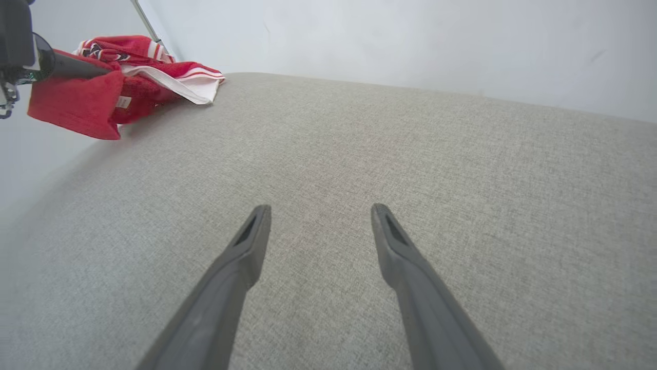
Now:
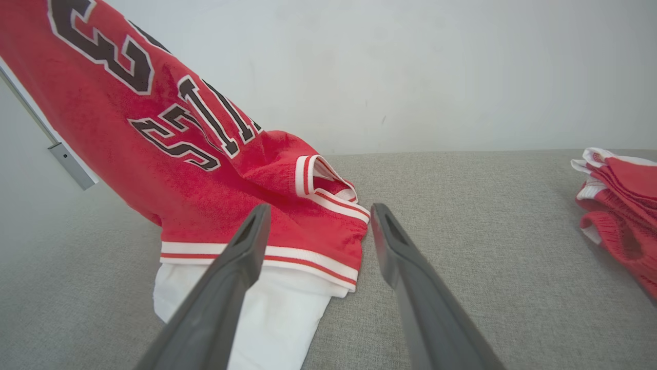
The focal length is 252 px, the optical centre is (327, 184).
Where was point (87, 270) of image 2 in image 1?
[150, 202]
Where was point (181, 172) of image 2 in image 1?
moved
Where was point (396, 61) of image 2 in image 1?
out of view
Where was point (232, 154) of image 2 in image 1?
moved
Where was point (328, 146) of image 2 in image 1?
[475, 87]
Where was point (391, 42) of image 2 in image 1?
out of view
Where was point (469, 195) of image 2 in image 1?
out of view
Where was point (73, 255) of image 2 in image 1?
[141, 175]
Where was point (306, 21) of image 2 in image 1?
out of view
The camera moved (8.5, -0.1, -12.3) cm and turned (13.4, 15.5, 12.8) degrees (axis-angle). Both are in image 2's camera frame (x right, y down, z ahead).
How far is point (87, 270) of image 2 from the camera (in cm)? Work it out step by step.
Match in image 1: (150, 202)
Lens distortion: too large to triangulate
Depth ≈ 27.6 cm
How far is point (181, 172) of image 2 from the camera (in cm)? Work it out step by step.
Match in image 1: it moved, so can't triangulate
Depth ≈ 19.8 cm
